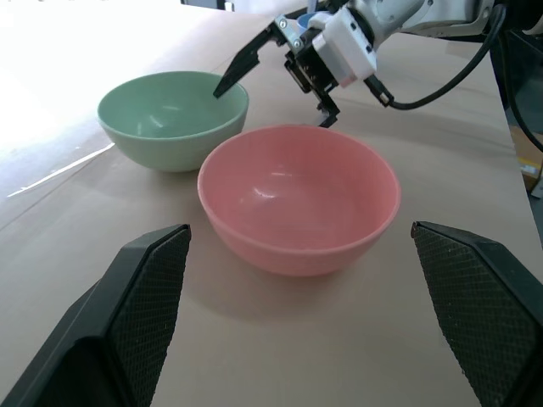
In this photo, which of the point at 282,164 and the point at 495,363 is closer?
the point at 495,363

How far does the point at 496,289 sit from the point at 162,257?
0.237ft

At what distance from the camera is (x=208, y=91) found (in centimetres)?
35.0

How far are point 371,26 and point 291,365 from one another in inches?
10.13

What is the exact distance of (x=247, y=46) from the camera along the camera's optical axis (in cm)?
28.6

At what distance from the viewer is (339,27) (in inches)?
9.50

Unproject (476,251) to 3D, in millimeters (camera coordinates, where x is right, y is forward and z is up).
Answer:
(46, 74, -10)

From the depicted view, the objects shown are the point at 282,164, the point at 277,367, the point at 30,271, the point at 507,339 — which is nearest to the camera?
the point at 507,339

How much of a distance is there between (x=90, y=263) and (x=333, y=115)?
24.4 cm

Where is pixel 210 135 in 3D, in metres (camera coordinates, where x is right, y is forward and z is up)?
(-0.049, 0.270, 0.056)

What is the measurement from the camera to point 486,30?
300mm

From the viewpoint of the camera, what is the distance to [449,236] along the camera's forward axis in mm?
84

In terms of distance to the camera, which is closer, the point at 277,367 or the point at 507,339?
the point at 507,339

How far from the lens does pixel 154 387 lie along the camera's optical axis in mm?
71

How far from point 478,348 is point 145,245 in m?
0.077

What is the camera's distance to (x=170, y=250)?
0.084 meters

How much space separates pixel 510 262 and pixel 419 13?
0.292 metres

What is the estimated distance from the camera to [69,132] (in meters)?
0.372

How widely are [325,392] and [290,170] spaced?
17.8cm

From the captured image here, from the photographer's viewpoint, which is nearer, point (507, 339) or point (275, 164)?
point (507, 339)

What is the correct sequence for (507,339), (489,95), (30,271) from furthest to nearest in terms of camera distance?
(489,95), (30,271), (507,339)

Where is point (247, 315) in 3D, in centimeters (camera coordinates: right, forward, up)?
(-1.5, 21.2, -7.0)

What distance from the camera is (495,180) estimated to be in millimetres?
319
